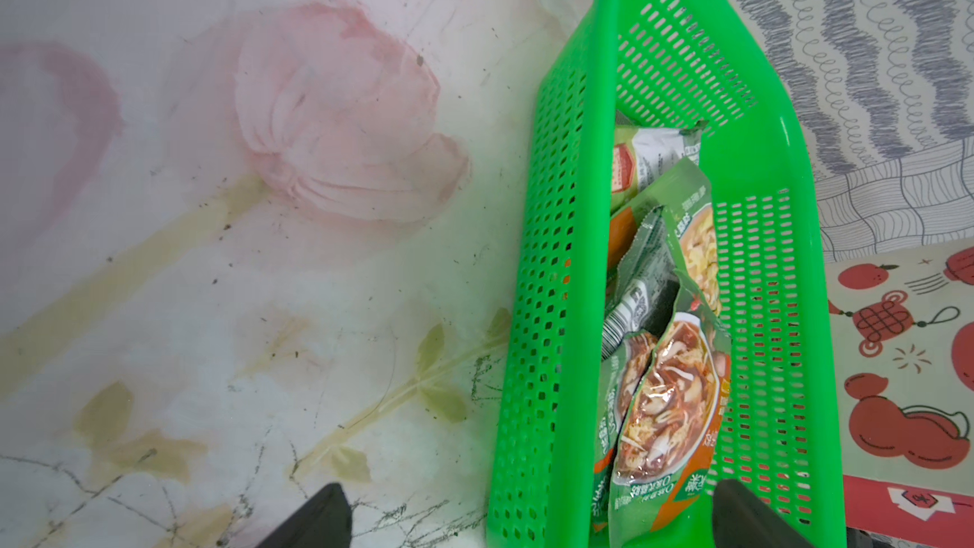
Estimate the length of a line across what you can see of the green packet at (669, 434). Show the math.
True size: about 14.4 cm
Edge pixels: (642, 535), (705, 302)
Size in pixels = sqrt((705 - 642)^2 + (535 - 302)^2) = 241 px
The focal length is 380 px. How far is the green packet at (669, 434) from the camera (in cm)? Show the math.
Distance from the camera = focal length * true size / size in pixels = 380 * 14.4 / 241 = 22.7 cm
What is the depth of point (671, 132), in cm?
25.0
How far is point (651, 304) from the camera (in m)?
0.206
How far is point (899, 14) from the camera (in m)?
0.375
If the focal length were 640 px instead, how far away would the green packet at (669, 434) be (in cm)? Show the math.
Distance from the camera = focal length * true size / size in pixels = 640 * 14.4 / 241 = 38.2 cm
